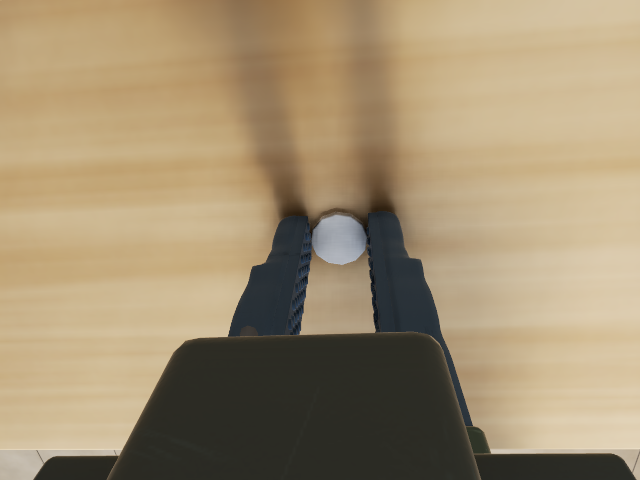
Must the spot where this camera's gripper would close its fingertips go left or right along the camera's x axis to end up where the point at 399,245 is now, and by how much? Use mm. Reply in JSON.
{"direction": "right", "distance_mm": 18}

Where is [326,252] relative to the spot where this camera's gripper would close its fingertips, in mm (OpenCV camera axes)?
(-5, 7, 1)

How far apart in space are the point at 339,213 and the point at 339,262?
20 mm

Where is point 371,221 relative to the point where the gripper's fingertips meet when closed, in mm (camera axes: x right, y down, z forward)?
(11, -4, -13)

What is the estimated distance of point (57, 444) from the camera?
23.5 cm

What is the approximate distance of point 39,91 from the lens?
0.498ft

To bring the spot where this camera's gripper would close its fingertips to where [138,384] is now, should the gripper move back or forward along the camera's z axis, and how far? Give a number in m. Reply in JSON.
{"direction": "forward", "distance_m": 0.043}

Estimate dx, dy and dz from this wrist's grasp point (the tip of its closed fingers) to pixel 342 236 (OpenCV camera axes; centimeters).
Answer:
(0.1, 0.1, -0.2)

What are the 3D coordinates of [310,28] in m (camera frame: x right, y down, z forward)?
(-0.003, -0.067, 0.138)

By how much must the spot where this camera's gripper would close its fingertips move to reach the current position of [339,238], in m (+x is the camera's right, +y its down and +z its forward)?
(0.000, 0.002, -0.002)

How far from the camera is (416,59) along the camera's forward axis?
5.52 inches

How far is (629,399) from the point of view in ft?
0.65

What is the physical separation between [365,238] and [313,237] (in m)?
0.02

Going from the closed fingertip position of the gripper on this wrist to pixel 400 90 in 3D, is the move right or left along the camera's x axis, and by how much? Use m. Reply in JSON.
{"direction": "right", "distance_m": 0.019}

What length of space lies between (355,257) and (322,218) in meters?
0.02

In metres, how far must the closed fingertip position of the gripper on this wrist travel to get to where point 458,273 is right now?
0.05

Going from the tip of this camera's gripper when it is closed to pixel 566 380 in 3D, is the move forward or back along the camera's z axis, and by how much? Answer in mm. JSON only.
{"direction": "forward", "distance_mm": 26}

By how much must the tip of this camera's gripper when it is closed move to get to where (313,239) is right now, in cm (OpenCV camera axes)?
(-1.0, 0.2, -0.1)

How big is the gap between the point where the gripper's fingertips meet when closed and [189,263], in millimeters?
63

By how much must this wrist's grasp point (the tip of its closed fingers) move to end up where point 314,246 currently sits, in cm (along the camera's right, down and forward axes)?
(-0.9, 0.5, 0.0)
